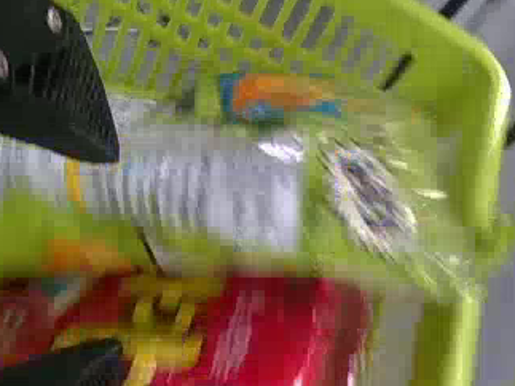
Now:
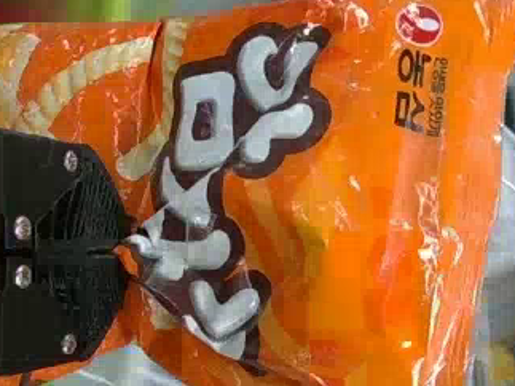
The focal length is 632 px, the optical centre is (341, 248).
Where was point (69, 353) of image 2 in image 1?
on the gripper
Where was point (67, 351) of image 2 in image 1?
on the gripper
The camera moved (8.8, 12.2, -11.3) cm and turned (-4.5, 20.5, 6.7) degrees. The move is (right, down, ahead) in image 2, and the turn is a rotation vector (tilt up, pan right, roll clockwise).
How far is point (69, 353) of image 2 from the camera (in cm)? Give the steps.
In image 1: it moves with the camera, so can't triangulate
Depth by eye ≈ 14.5 cm
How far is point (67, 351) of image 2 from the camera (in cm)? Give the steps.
In image 1: it moves with the camera, so can't triangulate
Depth by eye ≈ 14.4 cm
